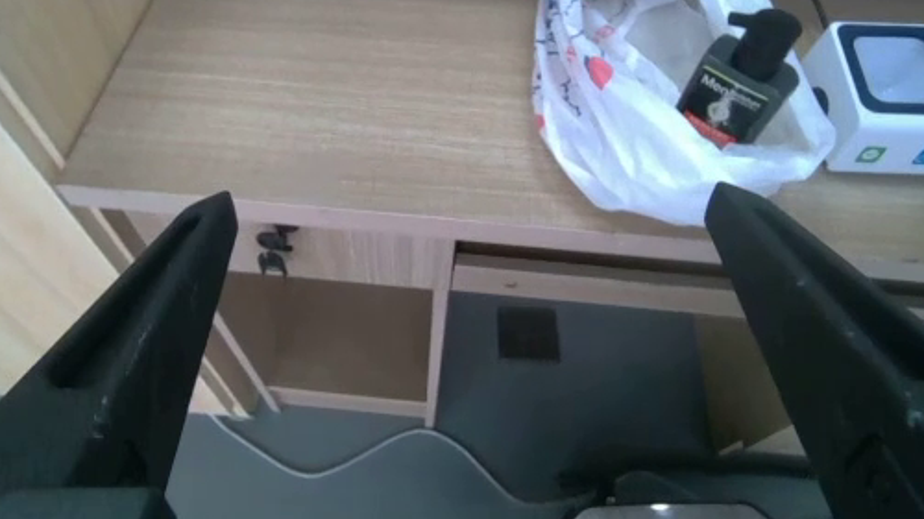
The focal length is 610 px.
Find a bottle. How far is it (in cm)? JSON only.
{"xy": [741, 84], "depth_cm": 41.4}
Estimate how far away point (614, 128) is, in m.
0.426
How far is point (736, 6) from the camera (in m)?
0.485
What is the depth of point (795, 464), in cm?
103.6
